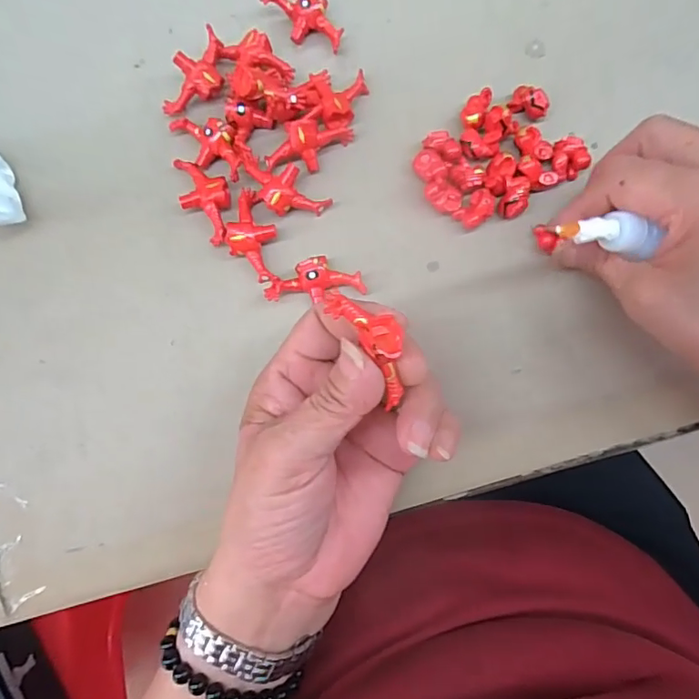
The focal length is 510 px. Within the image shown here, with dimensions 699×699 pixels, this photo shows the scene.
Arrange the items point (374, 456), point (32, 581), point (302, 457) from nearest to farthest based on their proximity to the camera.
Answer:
1. point (302, 457)
2. point (374, 456)
3. point (32, 581)

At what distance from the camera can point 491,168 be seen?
26.5cm

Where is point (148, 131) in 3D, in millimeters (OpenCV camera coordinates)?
(-110, -119, 281)

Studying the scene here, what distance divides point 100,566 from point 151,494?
44 mm

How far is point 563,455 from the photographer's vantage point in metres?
0.267

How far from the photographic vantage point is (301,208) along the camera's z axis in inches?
10.60

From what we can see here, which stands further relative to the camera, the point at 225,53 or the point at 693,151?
the point at 225,53

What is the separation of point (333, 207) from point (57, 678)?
1.720ft

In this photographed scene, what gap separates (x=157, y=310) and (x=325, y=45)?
17.5 centimetres

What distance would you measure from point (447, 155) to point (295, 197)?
0.082m

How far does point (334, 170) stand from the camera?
0.915ft

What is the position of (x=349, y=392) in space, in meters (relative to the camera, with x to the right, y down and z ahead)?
(0.000, 0.016, 0.189)

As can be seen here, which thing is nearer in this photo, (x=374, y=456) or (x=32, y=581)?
(x=374, y=456)

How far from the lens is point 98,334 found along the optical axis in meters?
0.268

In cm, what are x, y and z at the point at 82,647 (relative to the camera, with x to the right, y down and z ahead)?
(-26.4, 29.4, 50.8)

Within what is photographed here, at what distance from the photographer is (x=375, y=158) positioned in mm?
278

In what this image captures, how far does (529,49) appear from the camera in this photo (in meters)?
0.282

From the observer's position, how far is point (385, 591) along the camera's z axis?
0.274 m

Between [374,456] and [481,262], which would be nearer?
[374,456]

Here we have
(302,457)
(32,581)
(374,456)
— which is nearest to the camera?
(302,457)

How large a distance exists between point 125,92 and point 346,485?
243mm

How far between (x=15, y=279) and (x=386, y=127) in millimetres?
215

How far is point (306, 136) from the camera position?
0.862ft
